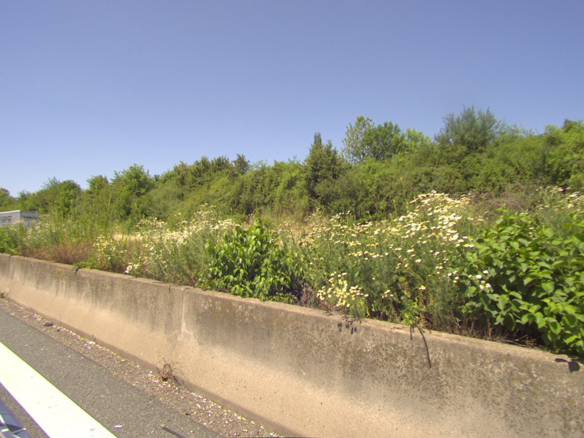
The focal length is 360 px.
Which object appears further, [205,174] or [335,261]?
[205,174]

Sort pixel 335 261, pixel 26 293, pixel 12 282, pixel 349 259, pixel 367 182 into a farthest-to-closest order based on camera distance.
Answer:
pixel 367 182 > pixel 12 282 > pixel 26 293 > pixel 335 261 > pixel 349 259

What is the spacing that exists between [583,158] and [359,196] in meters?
13.1

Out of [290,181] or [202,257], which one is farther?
[290,181]

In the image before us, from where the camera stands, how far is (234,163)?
4088 centimetres

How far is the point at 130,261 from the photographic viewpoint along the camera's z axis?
5.35m

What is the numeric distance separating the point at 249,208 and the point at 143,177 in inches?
1114

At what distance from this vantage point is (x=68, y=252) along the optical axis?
6.57m

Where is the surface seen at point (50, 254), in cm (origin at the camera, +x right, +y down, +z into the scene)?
(-436, 62, 641)

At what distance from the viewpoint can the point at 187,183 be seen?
47180 millimetres

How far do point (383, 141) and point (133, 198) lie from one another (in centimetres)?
3901

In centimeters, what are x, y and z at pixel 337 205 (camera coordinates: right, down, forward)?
(336, -96, 2755)

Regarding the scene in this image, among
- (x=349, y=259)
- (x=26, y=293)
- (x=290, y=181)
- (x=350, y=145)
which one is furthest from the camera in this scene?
(x=350, y=145)

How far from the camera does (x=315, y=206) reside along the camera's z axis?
1131 inches

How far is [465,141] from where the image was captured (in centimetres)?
2792

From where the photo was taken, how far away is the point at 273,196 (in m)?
36.4

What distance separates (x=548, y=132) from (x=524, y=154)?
1830 millimetres

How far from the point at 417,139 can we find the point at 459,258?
38.3m

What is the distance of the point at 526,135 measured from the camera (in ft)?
87.8

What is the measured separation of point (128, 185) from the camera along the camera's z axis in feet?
190

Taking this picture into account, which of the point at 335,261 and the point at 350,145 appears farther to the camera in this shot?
the point at 350,145

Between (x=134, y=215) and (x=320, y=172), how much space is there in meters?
27.7

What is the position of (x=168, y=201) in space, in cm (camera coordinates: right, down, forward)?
(-1582, -217, 4618)
